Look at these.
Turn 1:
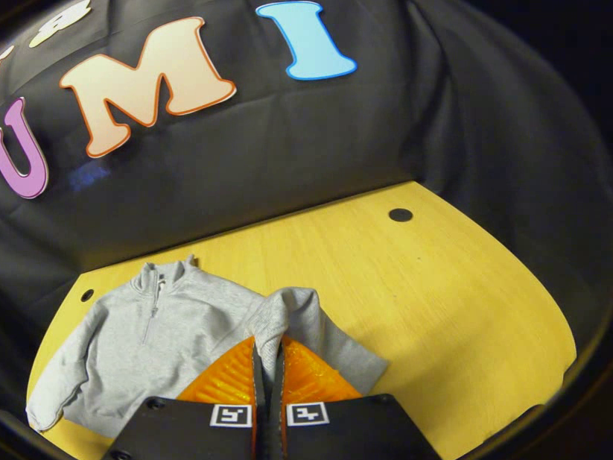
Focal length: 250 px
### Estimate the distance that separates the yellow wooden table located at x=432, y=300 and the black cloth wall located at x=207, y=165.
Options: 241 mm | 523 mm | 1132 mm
523 mm

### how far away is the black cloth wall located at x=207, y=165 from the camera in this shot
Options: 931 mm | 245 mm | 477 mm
477 mm

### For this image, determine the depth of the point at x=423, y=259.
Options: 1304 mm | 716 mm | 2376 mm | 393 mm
393 mm

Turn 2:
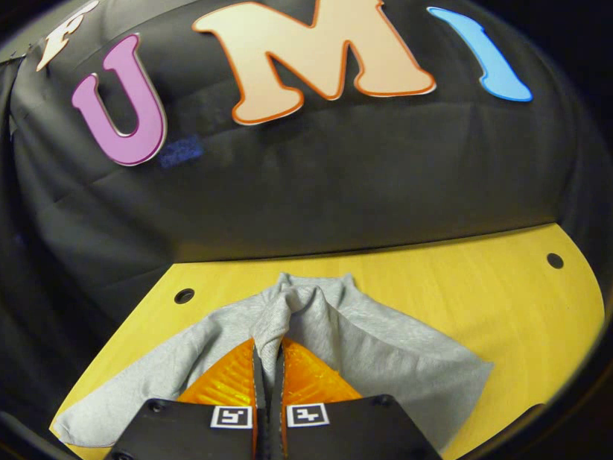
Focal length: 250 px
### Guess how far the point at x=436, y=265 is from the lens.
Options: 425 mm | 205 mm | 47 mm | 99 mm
425 mm

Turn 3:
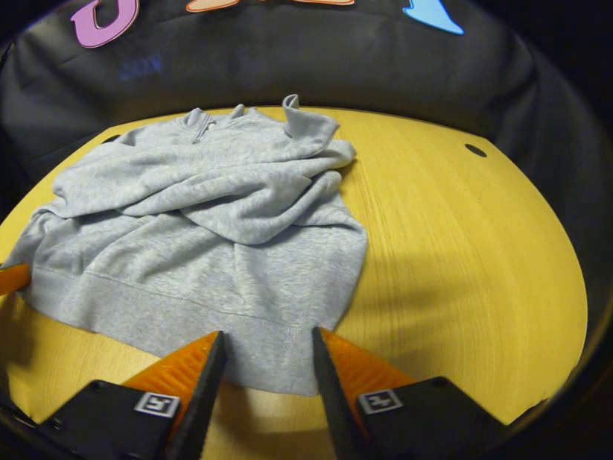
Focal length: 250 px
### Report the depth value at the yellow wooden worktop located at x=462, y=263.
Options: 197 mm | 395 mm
197 mm

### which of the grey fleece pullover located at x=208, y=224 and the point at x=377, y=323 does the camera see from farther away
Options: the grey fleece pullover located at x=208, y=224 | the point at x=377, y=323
the grey fleece pullover located at x=208, y=224

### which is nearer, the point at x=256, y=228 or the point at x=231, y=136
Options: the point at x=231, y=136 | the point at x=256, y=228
the point at x=256, y=228

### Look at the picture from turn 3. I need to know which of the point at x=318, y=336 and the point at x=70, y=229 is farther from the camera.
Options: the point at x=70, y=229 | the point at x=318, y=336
the point at x=70, y=229

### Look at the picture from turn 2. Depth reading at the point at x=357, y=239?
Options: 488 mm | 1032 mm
488 mm

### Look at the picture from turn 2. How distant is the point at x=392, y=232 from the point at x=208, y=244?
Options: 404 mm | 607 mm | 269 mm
404 mm

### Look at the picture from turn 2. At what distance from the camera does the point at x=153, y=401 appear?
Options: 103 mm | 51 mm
51 mm

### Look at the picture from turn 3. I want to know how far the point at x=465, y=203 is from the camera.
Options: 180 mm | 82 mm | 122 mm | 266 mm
266 mm

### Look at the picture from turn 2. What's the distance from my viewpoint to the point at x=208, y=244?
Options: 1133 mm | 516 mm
516 mm

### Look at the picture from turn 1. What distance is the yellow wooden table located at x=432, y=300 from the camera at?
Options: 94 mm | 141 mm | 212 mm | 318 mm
318 mm

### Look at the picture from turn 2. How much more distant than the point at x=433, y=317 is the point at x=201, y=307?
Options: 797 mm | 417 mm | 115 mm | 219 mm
115 mm

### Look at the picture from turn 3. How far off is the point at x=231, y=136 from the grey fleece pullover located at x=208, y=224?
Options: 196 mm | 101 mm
196 mm

